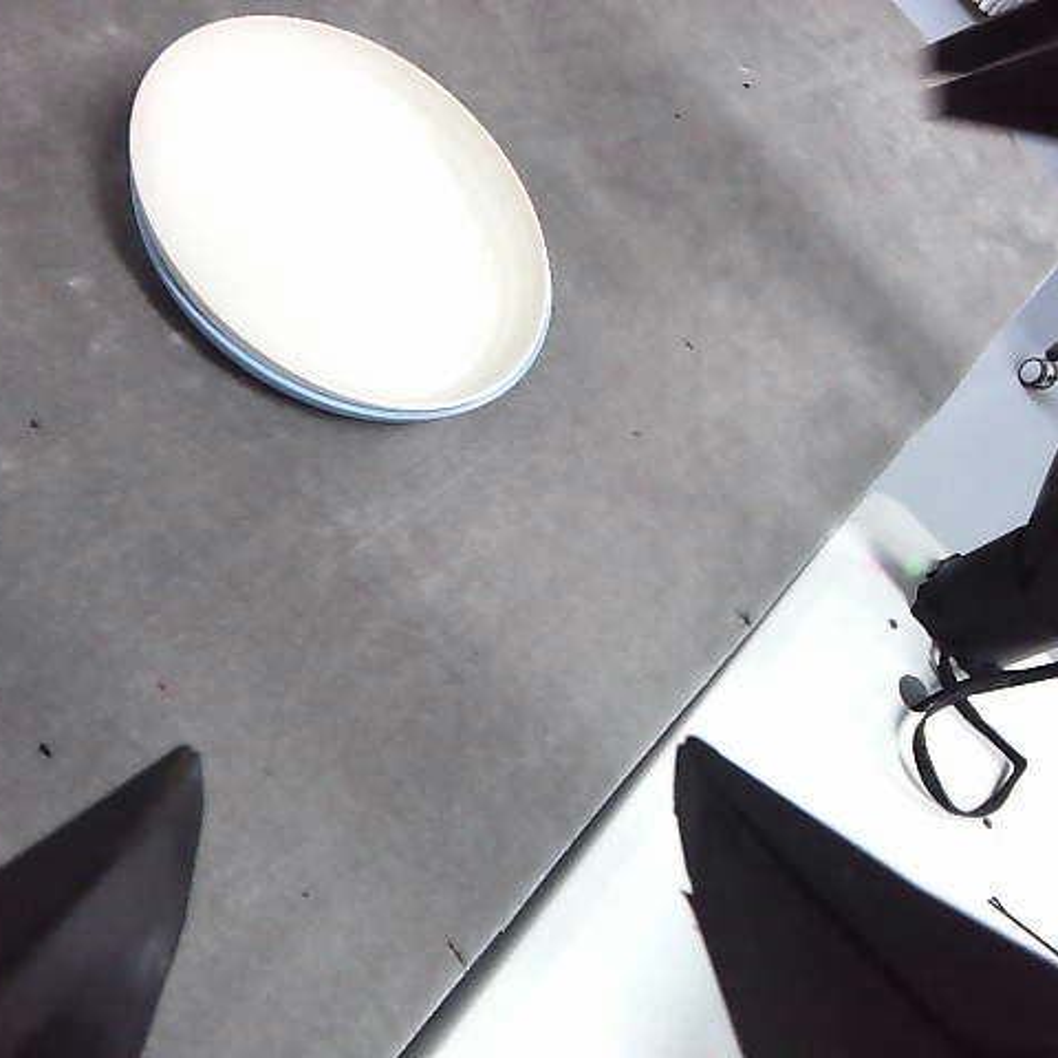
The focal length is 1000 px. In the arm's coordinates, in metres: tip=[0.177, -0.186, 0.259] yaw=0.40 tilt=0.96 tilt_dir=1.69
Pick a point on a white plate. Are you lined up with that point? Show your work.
White plate: at (336, 208)
Spot straight below the gripper: (160, 1000)
Gap right in the picture: about 0.032 m
Gap up in the picture: about 0.352 m
Picture right, in the arm's axes = (cos(yaw), sin(yaw)) = (cos(0.40), sin(0.40)) = (0.921, 0.389)
Picture up, in the arm's axes = (-sin(yaw), cos(yaw)) = (-0.389, 0.921)
Move = gap right * picture right + gap up * picture up = 0.032 * (0.921, 0.389) + 0.352 * (-0.389, 0.921) = (-0.107, 0.337) m
Target = tip + move = (0.177, -0.186) + (-0.107, 0.337) = (0.070, 0.151) m
Distance to move = sqrt((-0.107)^2 + 0.337^2) = 0.354 m
Lined up (within 0.02 m)? 0.354 >= 0.02, so no
